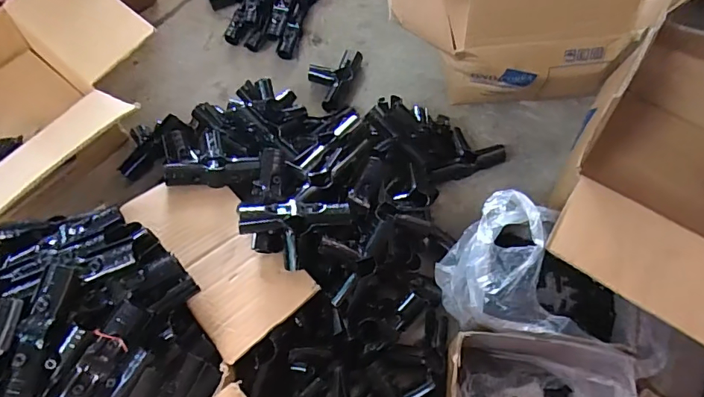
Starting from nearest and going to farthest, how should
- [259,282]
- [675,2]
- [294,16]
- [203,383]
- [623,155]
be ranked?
[203,383]
[259,282]
[675,2]
[623,155]
[294,16]

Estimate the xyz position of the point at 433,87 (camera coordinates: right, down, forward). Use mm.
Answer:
(155, -210, 912)

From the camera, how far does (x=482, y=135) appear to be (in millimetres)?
869

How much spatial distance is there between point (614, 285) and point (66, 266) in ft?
1.991

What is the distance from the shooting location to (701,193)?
77.6 cm

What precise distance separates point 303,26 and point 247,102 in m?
0.303

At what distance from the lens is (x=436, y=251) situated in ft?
2.355

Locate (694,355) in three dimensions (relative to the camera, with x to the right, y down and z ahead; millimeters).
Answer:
(477, 219, 670)

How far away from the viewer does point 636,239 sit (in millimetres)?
596

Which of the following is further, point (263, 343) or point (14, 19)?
point (14, 19)

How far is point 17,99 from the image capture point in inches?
32.89

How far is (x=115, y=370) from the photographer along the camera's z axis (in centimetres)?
47.9

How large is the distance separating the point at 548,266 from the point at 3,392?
0.683m

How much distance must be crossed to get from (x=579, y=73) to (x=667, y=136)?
186 millimetres

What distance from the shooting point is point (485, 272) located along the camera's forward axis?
60.9 centimetres

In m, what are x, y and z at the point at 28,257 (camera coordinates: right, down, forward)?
(-0.347, 0.063, 0.517)

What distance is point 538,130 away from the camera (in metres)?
0.863

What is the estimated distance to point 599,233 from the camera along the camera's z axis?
59.5cm

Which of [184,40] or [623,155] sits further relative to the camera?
[184,40]

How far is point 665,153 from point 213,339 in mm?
777

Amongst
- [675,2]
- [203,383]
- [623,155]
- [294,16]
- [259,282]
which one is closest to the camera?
[203,383]

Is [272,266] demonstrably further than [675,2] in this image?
No

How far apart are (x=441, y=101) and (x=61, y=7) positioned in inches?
26.63
